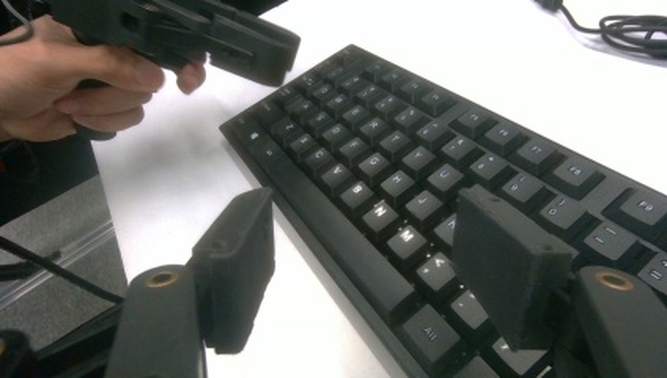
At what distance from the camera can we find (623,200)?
0.14 m

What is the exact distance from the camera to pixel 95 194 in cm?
128.9

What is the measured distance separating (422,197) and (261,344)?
102mm

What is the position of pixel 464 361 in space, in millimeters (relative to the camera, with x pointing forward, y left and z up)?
(120, -47, -61)

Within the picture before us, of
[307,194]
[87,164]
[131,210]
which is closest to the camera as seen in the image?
[307,194]

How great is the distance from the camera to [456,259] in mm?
93

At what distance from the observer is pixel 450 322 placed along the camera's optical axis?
0.429 ft

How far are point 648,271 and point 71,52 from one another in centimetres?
26.9

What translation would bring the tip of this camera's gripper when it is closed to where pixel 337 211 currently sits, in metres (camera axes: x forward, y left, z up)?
(0.063, 0.006, -0.003)

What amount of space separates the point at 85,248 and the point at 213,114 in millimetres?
1133

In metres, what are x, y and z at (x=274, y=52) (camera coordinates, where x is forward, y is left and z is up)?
(0.185, 0.031, 0.075)

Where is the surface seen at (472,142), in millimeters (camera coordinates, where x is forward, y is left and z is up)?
(180, -74, 25)

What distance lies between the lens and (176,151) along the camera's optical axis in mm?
268

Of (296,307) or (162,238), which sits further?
(162,238)

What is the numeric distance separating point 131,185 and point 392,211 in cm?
20.3

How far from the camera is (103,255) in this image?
1.08 m

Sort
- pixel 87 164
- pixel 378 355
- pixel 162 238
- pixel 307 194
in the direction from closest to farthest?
pixel 378 355 < pixel 307 194 < pixel 162 238 < pixel 87 164

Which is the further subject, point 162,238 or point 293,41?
point 162,238

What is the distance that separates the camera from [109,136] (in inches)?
8.84

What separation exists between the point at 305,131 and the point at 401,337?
0.14 meters

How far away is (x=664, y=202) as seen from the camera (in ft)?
0.44

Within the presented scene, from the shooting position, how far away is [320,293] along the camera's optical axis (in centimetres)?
16.4

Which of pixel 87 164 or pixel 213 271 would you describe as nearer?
pixel 213 271

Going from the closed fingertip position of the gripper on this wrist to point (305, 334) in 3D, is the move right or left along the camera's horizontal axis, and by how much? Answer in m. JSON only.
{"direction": "left", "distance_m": 0.021}

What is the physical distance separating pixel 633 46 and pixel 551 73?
0.05 metres

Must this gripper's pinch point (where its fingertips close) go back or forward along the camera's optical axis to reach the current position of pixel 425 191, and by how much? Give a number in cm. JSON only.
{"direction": "forward", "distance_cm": 5.6}

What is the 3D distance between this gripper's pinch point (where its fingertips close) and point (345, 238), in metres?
0.05
